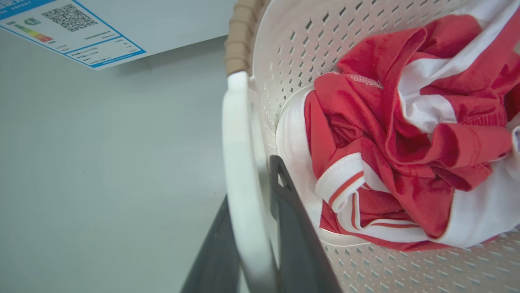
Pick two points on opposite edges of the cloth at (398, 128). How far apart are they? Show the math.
True size ≈ 16.8 cm
Endpoints: (398, 31), (398, 248)
Size in pixels = 248 - 31 = 217 px
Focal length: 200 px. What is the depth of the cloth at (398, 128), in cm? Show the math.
Depth = focal length * true size / size in pixels = 200 * 16.8 / 217 = 15.5 cm
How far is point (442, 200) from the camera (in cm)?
13.6
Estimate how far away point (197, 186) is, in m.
0.23
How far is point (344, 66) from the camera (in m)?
0.17
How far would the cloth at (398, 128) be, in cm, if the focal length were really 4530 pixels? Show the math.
Depth = focal length * true size / size in pixels = 4530 * 16.8 / 217 = 350.7 cm
